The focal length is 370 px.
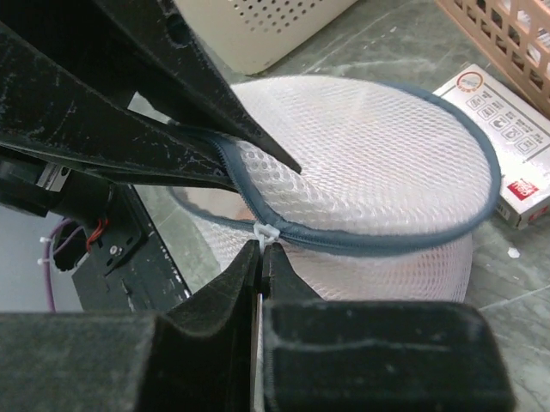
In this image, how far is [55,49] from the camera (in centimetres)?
9.9

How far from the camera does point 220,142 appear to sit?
13.1 centimetres

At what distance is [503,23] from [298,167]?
219 millimetres

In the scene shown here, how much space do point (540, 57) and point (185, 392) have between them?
0.949 feet

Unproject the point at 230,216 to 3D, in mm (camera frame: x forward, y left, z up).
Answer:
(152, 18, -4)

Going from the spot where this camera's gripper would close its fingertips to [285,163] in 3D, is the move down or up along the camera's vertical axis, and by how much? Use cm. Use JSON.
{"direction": "up", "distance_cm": 3.4}

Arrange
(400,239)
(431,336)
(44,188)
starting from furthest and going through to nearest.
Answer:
(44,188)
(400,239)
(431,336)

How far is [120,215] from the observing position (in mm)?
443

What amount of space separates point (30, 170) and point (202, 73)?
0.335 m

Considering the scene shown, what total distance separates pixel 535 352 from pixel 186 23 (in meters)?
0.264

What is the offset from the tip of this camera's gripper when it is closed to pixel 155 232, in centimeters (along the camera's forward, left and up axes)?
(27.0, 13.0, -1.1)

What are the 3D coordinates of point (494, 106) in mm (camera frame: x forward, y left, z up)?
(256, -153, 70)

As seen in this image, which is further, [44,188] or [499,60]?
[44,188]

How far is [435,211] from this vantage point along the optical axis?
147mm

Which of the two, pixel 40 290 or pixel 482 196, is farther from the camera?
pixel 40 290

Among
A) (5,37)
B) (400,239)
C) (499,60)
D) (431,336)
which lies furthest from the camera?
(499,60)

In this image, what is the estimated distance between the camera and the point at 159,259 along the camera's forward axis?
1.313ft

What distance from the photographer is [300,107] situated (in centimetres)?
17.6

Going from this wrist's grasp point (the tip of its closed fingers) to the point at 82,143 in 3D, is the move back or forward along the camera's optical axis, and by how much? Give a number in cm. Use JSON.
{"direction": "back", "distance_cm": 5.6}

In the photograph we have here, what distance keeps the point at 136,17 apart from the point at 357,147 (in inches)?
3.85

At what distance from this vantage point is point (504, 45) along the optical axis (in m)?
0.281

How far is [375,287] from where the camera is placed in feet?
0.527

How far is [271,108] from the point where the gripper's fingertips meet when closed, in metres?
0.073

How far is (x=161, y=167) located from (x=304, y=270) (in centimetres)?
7.0

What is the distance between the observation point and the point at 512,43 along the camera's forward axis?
26.0 cm

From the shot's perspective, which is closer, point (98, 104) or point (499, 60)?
point (98, 104)

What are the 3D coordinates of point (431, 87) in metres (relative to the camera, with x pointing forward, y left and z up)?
(0.322, -0.137, 0.103)
